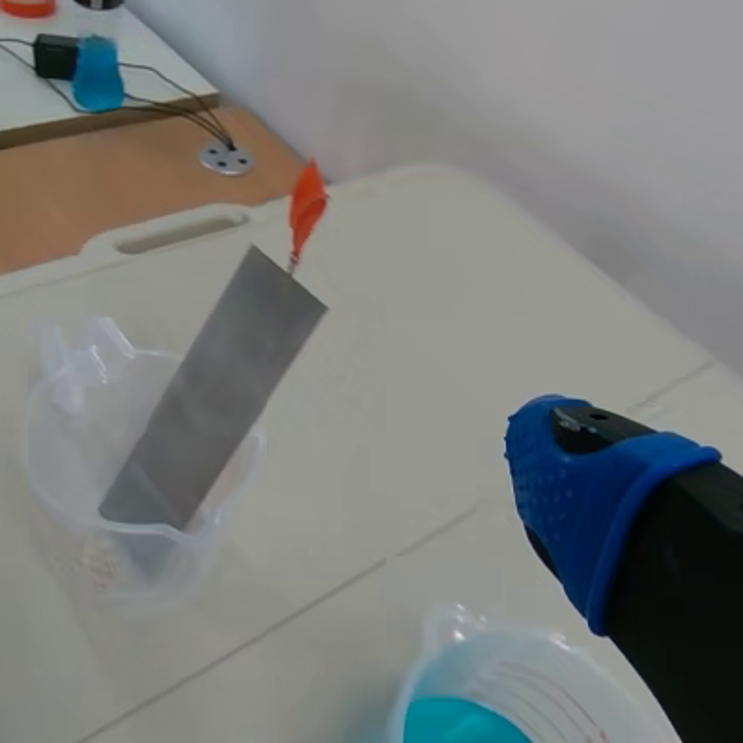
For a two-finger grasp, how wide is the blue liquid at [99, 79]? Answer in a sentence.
The blue liquid at [99, 79] is approximately 6.0 cm in width.

